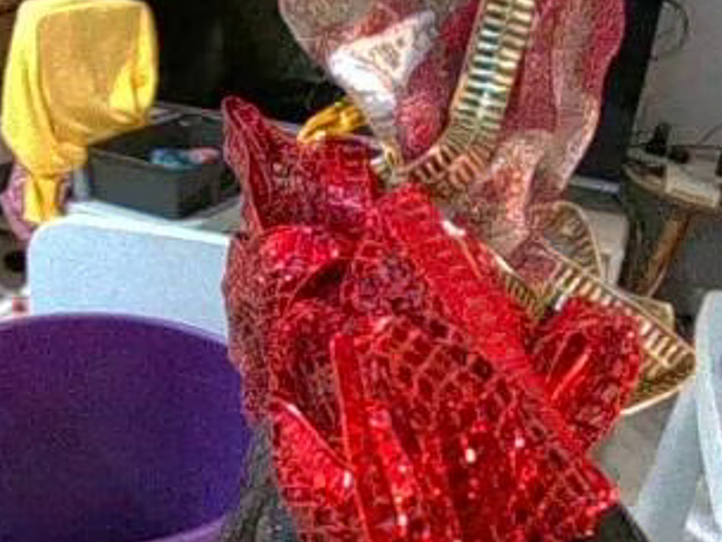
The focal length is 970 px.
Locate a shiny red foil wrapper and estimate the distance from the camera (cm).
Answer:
[412,381], 6.4 cm

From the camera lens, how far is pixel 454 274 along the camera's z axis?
71 millimetres

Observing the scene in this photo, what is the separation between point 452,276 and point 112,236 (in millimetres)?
731

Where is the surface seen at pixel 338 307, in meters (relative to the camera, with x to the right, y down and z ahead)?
(-0.002, 0.003, 0.072)

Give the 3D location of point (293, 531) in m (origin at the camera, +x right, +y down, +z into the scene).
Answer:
(-0.005, 0.017, 0.062)

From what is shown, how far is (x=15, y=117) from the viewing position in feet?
5.65

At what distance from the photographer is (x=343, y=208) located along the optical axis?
83 mm

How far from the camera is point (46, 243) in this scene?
785 millimetres

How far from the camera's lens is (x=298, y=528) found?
6.1 centimetres

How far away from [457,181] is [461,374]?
0.090 feet

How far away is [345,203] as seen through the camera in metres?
0.08

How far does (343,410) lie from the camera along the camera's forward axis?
63 millimetres

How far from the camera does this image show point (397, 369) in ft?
0.21
